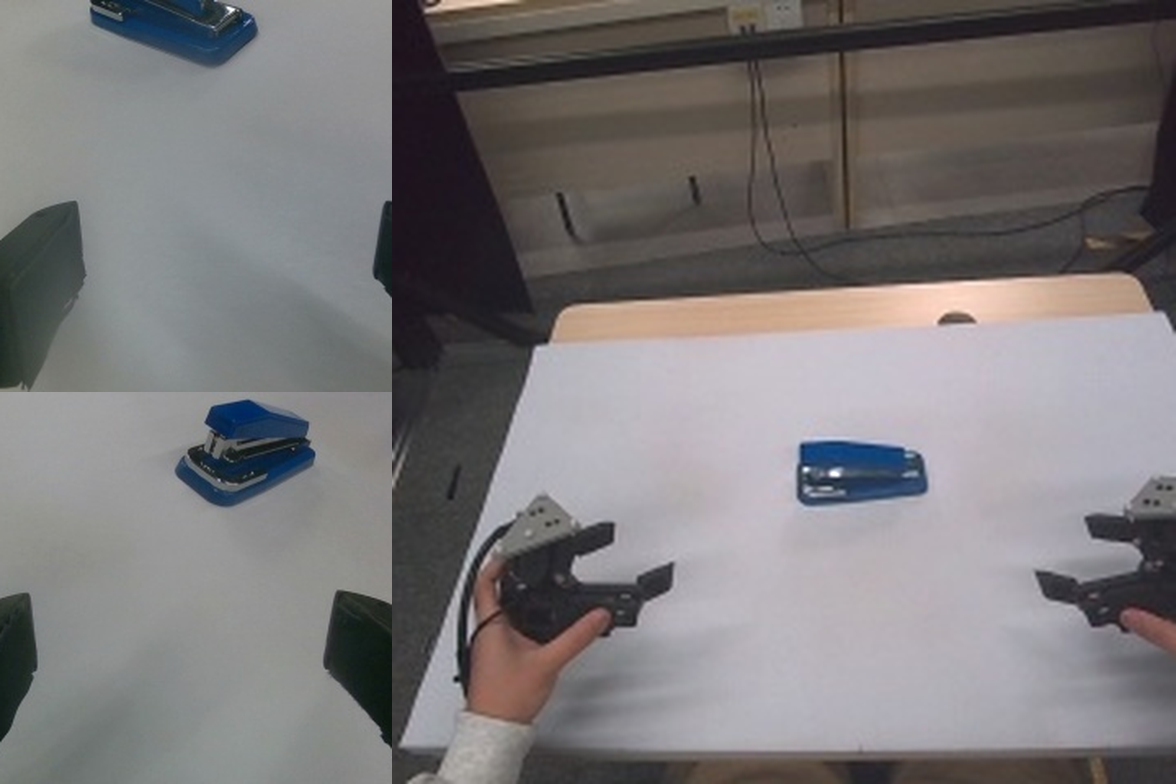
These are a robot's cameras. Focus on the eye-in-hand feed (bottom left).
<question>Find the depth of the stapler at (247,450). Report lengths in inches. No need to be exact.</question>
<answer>11 in</answer>
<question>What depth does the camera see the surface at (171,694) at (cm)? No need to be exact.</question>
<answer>16 cm</answer>
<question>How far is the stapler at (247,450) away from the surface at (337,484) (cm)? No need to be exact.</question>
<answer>10 cm</answer>
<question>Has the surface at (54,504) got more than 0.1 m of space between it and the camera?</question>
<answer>Yes</answer>
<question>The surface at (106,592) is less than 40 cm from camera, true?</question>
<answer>Yes</answer>
